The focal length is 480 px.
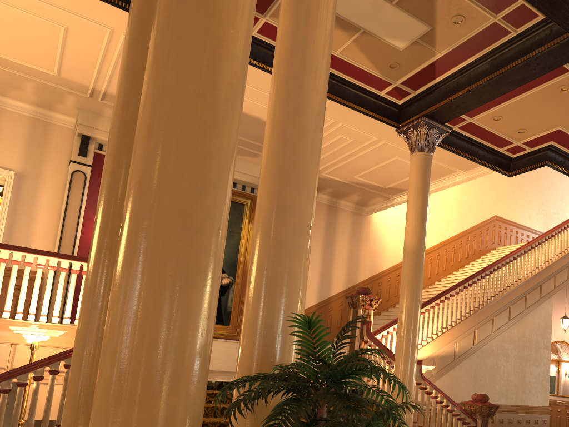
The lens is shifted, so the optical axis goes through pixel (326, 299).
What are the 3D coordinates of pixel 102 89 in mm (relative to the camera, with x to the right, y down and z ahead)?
(-3913, -3689, 8477)

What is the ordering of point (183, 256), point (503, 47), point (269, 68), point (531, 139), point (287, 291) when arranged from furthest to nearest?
point (531, 139)
point (269, 68)
point (503, 47)
point (287, 291)
point (183, 256)

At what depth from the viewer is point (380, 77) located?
719 cm

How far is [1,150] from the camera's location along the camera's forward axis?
9061mm

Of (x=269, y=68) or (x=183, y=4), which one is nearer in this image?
(x=183, y=4)

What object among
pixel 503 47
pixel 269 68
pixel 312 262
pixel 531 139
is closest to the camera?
pixel 503 47

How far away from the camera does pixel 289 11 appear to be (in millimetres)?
2889

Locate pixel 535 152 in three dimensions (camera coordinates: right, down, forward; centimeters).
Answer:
(397, -278, 910)

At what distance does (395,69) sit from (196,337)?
6623 millimetres

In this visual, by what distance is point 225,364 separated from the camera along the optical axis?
1091 cm

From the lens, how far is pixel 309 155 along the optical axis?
9.15ft

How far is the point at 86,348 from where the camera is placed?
7.10ft

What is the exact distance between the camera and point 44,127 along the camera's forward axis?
946 centimetres

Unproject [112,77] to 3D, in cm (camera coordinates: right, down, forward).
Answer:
(-356, -372, 808)

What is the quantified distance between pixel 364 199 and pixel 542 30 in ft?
23.7

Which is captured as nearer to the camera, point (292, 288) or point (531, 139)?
point (292, 288)

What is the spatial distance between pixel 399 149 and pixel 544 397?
22.2 feet

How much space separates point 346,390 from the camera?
198cm

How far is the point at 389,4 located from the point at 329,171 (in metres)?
5.54

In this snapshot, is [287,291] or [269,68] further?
[269,68]

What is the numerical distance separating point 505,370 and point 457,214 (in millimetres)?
6603

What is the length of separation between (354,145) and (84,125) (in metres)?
5.26

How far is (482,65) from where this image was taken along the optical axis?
666 cm
